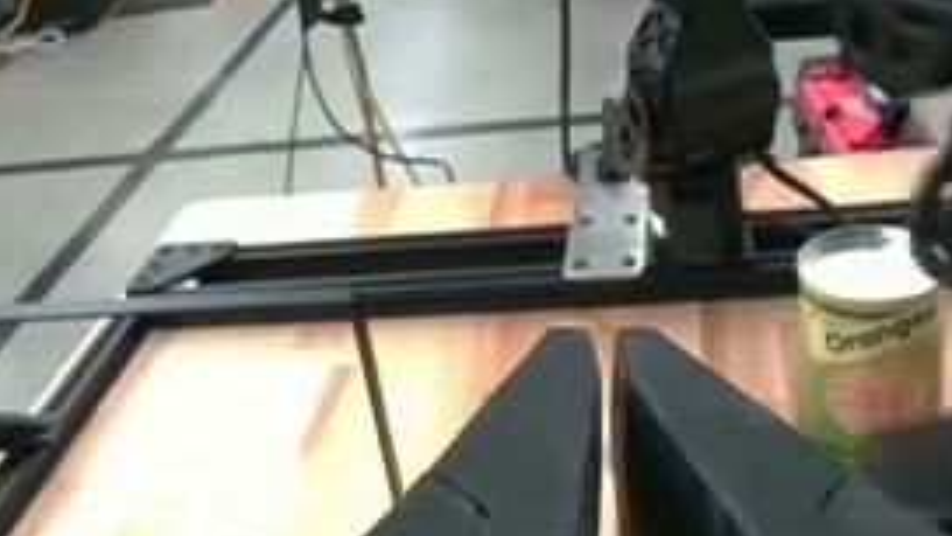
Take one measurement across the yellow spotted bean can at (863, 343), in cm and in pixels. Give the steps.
True size ≈ 6.0 cm
Edge pixels: (803, 343), (939, 343)
Apparent size = 939 - 803 = 136 px
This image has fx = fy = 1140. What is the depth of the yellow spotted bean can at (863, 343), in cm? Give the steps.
Depth = focal length · true size / apparent size = 1140 · 6.0 / 136 = 50.3 cm
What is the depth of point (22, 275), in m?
2.64
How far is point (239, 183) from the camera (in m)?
2.91
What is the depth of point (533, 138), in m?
2.84
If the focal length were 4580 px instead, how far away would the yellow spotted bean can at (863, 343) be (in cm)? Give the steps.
Depth = focal length · true size / apparent size = 4580 · 6.0 / 136 = 202.1 cm
